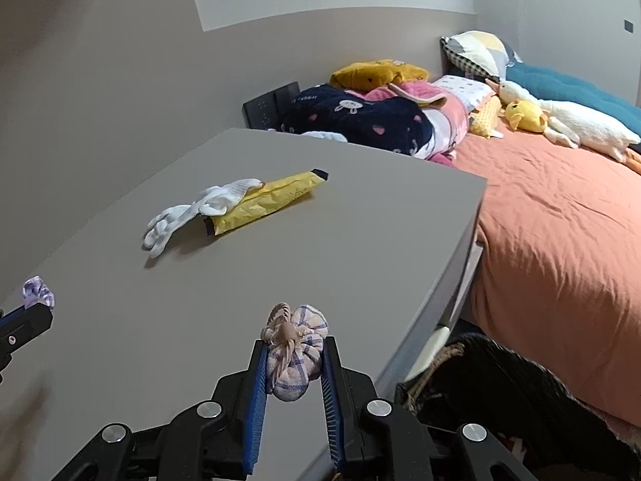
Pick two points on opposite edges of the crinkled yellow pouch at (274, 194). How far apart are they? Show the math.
True size ≈ 15.2 cm
Edge pixels: (207, 230), (322, 170)
Size in pixels = √((322 - 207)² + (230 - 170)²) = 130 px
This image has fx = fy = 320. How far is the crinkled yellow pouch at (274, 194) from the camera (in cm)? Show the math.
Distance = focal length · true size / size in pixels = 320 · 15.2 / 130 = 37.4 cm
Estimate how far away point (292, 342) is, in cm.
11.2
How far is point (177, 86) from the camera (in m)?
0.47
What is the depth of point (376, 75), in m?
0.66
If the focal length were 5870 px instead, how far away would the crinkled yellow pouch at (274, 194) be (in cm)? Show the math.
Distance = focal length · true size / size in pixels = 5870 · 15.2 / 130 = 686.3 cm
